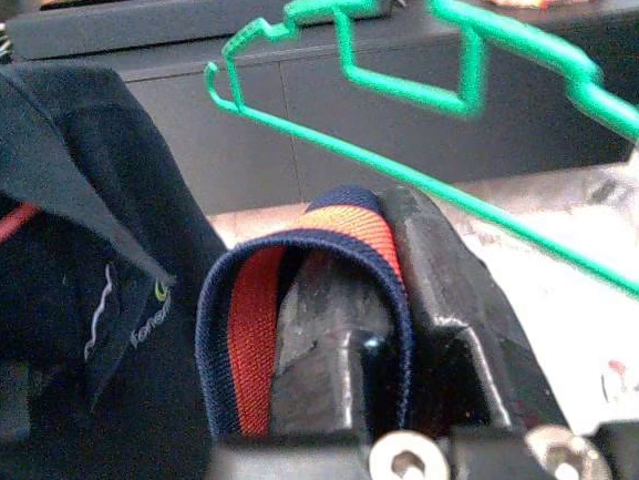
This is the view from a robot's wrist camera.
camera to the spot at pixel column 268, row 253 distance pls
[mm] roughly 71 millimetres
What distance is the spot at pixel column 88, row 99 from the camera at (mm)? roughly 290 millimetres
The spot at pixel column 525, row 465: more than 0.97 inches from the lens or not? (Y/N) Y
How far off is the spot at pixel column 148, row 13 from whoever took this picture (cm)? roughly 86.0 centimetres
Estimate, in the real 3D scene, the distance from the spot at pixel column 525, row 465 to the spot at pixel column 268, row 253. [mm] roughly 45 millimetres
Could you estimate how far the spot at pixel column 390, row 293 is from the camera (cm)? roughly 6.0 centimetres
